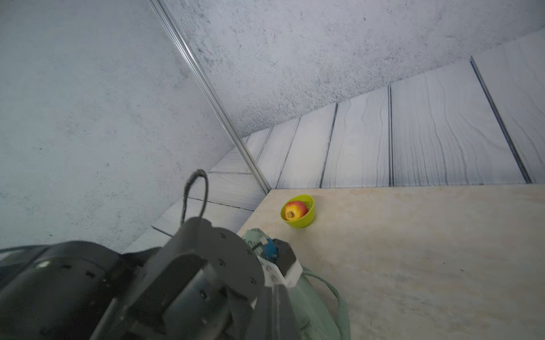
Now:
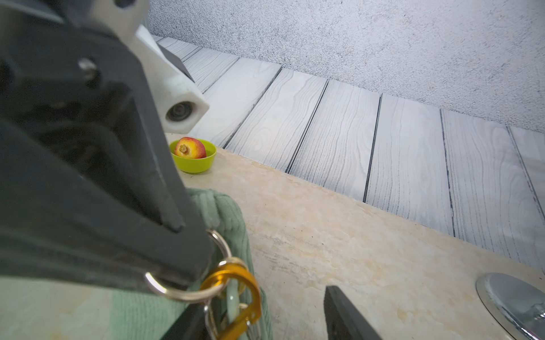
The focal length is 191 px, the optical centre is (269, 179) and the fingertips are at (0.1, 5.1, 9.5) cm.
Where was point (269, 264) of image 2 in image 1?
[397, 307]
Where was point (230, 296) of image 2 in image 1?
out of view
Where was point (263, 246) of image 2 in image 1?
[385, 287]
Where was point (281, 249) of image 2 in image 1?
[407, 287]
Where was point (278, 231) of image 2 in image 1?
[398, 266]
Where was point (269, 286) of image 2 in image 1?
[402, 332]
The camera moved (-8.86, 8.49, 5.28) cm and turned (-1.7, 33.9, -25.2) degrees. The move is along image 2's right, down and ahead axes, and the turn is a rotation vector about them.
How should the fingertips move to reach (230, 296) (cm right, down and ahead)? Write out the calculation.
Same point in image 1: out of view, so can't triangulate
Depth ≈ 8.0 cm
Right of the camera ≈ -1.6 cm
Down from the camera ≈ 4.6 cm
From the fingertips = (right, down, depth) - fingertips = (-1.6, 4.6, 8.0) - (0.1, 5.1, 9.5) = (-1.7, -0.5, -1.5) cm
Would closing now pinch that exact spot? maybe
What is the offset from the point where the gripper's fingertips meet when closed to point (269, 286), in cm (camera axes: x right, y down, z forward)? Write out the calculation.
Same point in image 1: (402, 332)
Lens distortion: small, but non-square pixels can throw off triangulation
Depth ≈ 27.3 cm
Right of the camera ≈ -0.1 cm
Down from the camera ≈ 14.2 cm
From the fingertips = (right, down, depth) - fingertips = (-0.1, 14.2, 27.3) - (0.1, 5.1, 9.5) = (-0.2, 9.1, 17.8) cm
Would closing now pinch that exact spot? no
